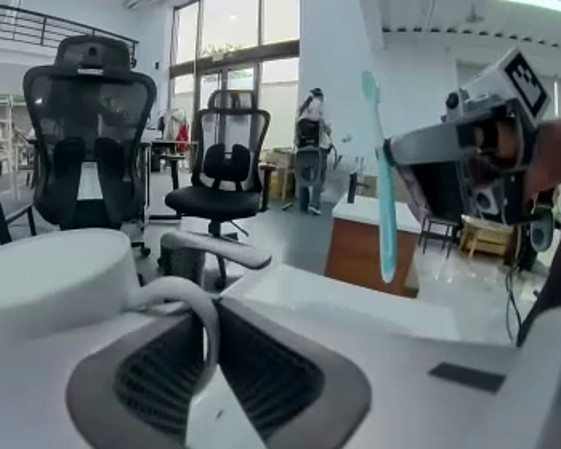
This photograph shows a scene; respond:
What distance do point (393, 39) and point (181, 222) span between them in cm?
380.4

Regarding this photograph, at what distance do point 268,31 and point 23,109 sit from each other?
5324mm

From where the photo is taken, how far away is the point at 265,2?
356.1 cm

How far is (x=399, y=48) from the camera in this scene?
294.3cm

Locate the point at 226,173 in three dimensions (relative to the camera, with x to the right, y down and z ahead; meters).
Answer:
(-0.354, -0.339, 1.586)

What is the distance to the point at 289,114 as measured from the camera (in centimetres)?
403.4

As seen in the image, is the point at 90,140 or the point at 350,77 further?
the point at 350,77

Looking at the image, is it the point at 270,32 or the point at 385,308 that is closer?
the point at 385,308

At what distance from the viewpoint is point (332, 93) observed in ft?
11.173

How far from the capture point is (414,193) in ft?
0.836

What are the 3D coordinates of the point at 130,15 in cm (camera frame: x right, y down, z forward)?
(-349.8, -530.1, 386.7)

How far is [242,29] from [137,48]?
118.84 inches

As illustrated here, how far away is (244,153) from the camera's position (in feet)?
5.122

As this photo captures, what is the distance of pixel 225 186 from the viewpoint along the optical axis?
168.3 cm

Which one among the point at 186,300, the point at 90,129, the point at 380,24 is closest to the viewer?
the point at 186,300

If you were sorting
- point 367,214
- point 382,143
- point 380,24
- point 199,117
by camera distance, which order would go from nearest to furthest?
1. point 382,143
2. point 367,214
3. point 199,117
4. point 380,24

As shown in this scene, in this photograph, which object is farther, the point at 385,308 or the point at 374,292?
the point at 374,292

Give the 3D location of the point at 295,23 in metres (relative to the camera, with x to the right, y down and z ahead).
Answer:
(0.498, -3.522, 3.524)

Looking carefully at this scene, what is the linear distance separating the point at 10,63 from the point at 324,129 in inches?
249.02

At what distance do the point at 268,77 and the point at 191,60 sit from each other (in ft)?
6.729

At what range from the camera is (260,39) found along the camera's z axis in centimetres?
380.1

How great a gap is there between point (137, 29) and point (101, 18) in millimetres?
1000

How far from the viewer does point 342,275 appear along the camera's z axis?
4.280 ft
